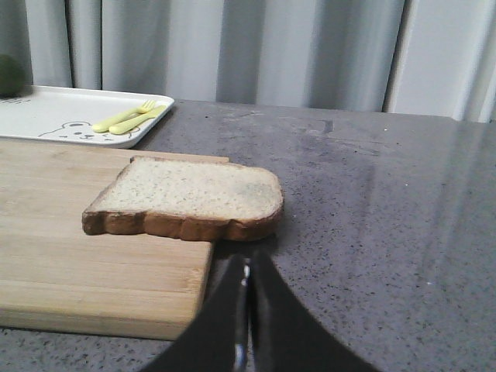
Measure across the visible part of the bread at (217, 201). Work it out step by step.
Real size: about 13.7 cm
Endpoints: (100, 194), (282, 205)
Size in pixels = sqrt((282 - 100)^2 + (205 - 194)^2) = 182 px
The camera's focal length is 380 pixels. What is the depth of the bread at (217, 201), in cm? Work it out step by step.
Depth = focal length * real size / size in pixels = 380 * 13.7 / 182 = 28.6 cm
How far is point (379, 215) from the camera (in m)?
0.351
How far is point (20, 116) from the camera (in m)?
0.544
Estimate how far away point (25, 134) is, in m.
0.479
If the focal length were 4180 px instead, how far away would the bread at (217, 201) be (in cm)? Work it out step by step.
Depth = focal length * real size / size in pixels = 4180 * 13.7 / 182 = 314.6 cm
